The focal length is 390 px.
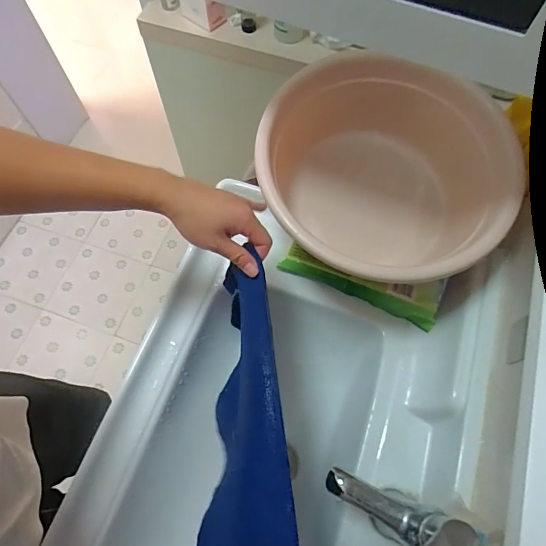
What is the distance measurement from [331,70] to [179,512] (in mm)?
675

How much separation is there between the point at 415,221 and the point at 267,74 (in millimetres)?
447

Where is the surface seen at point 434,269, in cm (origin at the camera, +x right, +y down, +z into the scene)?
(19.6, -0.4, 47.6)

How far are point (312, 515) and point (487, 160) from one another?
0.617 metres

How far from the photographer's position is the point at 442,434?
1.761ft

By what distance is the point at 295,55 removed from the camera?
0.805 meters

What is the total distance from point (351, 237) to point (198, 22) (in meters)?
0.540

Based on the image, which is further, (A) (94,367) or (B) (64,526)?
(A) (94,367)

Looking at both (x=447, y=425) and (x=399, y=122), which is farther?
(x=399, y=122)

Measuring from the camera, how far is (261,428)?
55.0 cm

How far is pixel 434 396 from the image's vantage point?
555 millimetres

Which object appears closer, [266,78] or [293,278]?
[293,278]

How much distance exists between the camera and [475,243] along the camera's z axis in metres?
0.488

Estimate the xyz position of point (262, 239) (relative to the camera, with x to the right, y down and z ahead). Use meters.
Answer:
(-0.012, -0.039, 0.451)

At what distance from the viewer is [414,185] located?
682 mm

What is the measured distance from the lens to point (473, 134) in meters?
0.609

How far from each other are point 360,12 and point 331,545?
2.079 feet

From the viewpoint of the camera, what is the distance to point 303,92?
23.00 inches

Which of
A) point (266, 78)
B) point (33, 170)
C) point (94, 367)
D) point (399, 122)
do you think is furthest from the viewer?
point (94, 367)

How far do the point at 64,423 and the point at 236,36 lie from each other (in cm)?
82.6

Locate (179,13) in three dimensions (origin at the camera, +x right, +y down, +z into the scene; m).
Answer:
(-0.192, -0.534, 0.806)

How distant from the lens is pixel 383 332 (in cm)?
61.0

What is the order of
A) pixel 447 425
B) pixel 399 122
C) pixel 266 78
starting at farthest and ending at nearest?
pixel 266 78 > pixel 399 122 > pixel 447 425
